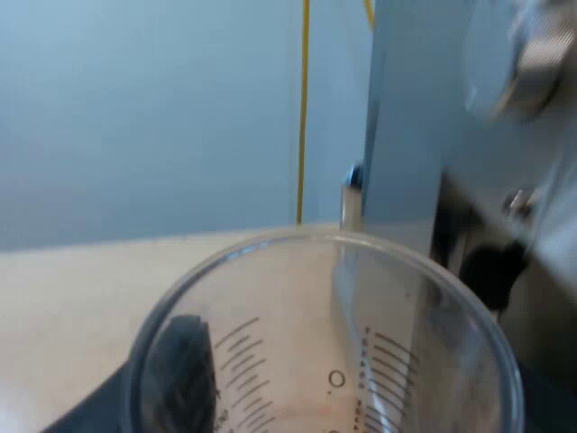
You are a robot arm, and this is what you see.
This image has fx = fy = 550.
Check the photo: how much farther is the spot at (26, 153) than the spot at (449, 159)? -> Roughly 0.728 m.
depth from camera for the spot at (407, 112) -> Roughly 0.287 m.
the spot at (422, 90) further than 0.19 m from cam -> Yes.
What's the distance between the spot at (256, 40) and the spot at (26, 153)? -> Roughly 0.446 m.
Tell me how far into the scene the spot at (78, 188) sits, measured from the camera. -> Roughly 1.010 m.
Out of the spot at (256, 40) and the spot at (479, 368), which is closer in? -> The spot at (479, 368).
Straight-line distance, the spot at (479, 368) to the spot at (407, 112)? -> Roughly 0.219 m.
